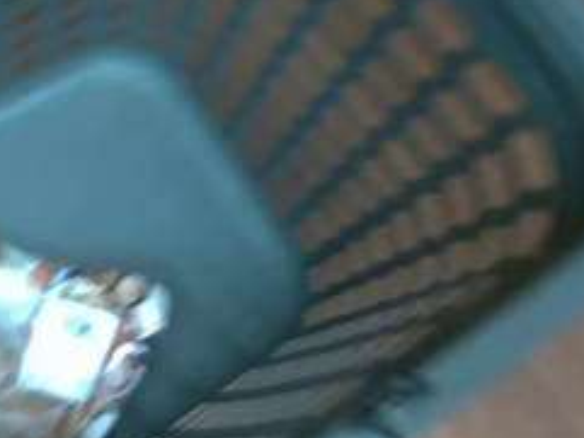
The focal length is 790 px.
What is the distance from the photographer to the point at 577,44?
0.32 metres

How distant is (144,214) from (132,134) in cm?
5.5

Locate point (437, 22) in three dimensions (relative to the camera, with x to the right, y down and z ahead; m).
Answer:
(0.061, -0.084, 0.355)

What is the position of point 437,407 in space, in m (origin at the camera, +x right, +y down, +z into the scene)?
(0.043, 0.057, 0.241)

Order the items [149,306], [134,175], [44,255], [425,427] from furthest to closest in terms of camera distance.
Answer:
[134,175]
[44,255]
[149,306]
[425,427]

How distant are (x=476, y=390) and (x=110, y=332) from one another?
231 millimetres

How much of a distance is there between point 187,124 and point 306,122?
108 millimetres

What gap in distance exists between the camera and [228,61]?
1.565 ft

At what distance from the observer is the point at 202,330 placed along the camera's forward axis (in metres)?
0.48

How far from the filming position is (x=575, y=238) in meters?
0.29

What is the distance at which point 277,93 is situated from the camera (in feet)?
1.49

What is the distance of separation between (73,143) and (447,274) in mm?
255

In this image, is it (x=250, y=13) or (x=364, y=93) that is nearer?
(x=364, y=93)

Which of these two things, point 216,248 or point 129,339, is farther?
point 216,248

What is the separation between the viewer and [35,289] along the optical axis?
16.25 inches

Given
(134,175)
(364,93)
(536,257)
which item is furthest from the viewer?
(134,175)

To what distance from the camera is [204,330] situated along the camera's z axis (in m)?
0.48

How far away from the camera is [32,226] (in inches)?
18.36

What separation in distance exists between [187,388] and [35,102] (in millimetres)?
206

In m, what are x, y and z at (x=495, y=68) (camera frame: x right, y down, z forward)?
(0.082, -0.061, 0.343)

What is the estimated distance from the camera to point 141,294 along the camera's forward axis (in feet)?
1.42

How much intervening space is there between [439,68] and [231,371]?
219 millimetres

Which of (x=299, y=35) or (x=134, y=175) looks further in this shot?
(x=134, y=175)
